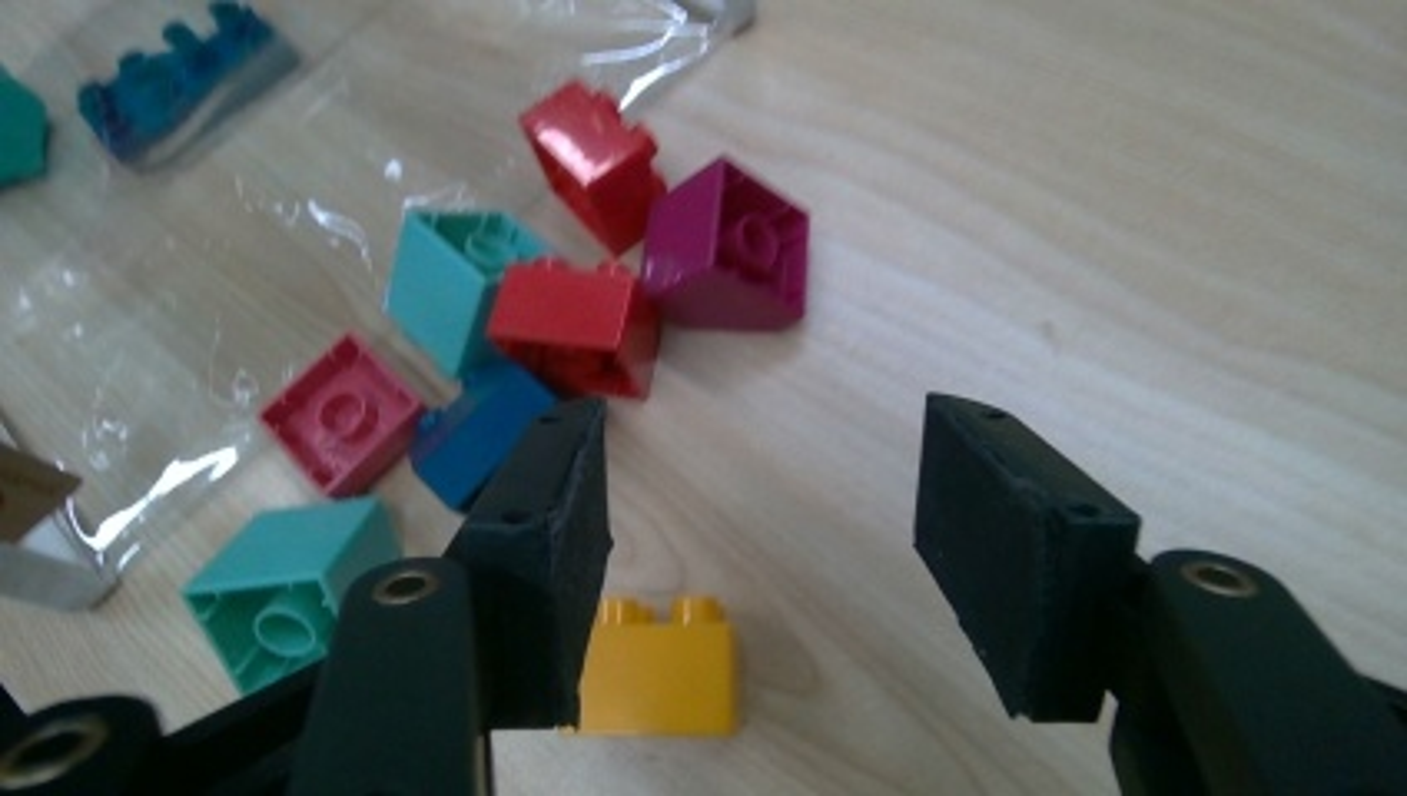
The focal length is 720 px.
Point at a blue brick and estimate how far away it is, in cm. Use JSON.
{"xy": [456, 250], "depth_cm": 16.9}
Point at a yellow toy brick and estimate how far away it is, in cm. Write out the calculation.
Pixel: (662, 664)
Edge pixels: (658, 625), (658, 734)
Span in pixels = 734 - 625 = 109 px
Real span ≈ 2.0 cm
Distance from the camera = focal length × real span / span in pixels = 720 × 2.0 / 109 = 13.2 cm
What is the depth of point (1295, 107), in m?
0.192
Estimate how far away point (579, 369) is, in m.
0.173
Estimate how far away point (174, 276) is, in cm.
21.6
